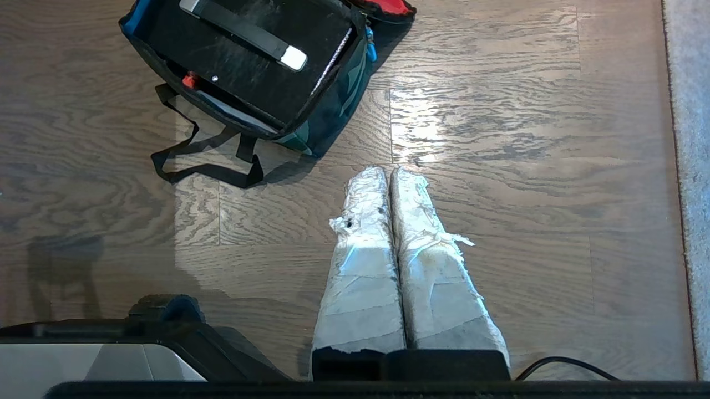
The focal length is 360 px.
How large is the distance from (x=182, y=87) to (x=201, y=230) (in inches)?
9.83

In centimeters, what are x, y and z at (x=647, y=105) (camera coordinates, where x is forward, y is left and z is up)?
(58.7, -48.2, 16.3)

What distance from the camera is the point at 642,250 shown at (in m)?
0.579

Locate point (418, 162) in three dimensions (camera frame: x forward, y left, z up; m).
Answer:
(0.605, -0.107, 0.069)

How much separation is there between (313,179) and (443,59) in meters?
0.302

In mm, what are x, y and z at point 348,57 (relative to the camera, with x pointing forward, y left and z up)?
(464, 8, 188)

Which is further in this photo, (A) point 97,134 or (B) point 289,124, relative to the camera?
(A) point 97,134

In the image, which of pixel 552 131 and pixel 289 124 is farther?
pixel 552 131

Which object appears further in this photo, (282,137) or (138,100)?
(138,100)

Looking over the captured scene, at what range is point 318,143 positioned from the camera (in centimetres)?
58.8

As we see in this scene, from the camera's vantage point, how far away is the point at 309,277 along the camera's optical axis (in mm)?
610

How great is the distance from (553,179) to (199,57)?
0.570 meters

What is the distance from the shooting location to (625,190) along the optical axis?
1.908 feet

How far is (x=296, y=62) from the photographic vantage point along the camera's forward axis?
0.477 meters

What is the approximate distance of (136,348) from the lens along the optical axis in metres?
0.363

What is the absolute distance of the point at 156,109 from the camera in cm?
64.2

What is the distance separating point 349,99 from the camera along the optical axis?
555 millimetres

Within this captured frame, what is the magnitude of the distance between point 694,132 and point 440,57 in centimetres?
42.9

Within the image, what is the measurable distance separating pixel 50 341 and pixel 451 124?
1.977ft

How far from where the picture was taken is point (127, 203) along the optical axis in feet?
2.095

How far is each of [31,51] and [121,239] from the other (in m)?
0.390
